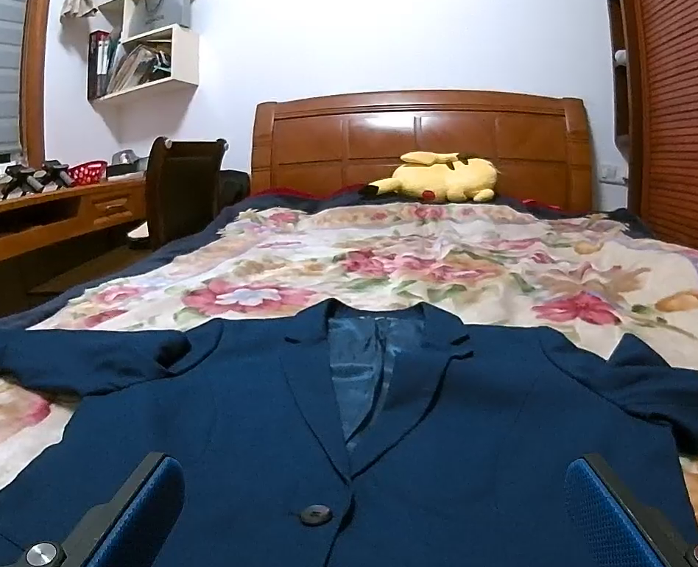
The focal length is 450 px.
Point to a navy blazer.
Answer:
(398, 511)

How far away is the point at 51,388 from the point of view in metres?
0.276

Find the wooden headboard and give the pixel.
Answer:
[420,128]

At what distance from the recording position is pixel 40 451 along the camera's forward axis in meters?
0.218

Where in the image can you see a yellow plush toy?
(439, 176)

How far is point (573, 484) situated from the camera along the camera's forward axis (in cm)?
9.5

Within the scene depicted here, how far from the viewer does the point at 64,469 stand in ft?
0.645

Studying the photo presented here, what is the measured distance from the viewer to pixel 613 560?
0.072 metres

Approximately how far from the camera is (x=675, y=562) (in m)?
0.056

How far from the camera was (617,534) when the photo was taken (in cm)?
7.3

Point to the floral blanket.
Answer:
(450, 261)

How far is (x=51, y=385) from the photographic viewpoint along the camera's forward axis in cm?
27.6
